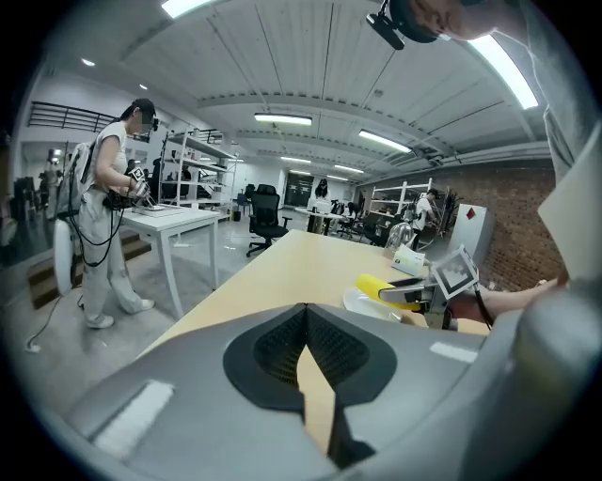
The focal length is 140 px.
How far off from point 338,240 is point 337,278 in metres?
0.503

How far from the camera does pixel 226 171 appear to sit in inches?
125.01

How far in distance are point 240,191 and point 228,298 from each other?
227.24 inches

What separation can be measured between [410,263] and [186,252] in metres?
2.584

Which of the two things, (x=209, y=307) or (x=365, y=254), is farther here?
(x=365, y=254)

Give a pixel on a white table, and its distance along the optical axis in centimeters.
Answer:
(170,218), 68.7 centimeters

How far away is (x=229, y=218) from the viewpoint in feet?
13.126

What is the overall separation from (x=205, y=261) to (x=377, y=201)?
4.696 meters

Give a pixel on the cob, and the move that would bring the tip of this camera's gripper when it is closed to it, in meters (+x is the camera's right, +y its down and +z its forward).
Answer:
[371, 284], offset (0.149, 0.057, 0.187)

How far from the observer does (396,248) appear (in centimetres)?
68.1

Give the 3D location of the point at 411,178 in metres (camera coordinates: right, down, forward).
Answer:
(3.371, -1.784, 3.571)

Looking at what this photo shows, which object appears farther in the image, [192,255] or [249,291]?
[192,255]

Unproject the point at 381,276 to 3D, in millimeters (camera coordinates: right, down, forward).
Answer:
(303, 155, 492)

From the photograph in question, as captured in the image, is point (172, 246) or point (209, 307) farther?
point (172, 246)

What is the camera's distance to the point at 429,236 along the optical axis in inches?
106.60

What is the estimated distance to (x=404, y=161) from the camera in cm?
303.8

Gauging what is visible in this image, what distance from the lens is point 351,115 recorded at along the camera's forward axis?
197.3cm

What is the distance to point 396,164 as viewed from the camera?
11.413 feet

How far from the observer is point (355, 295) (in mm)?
332
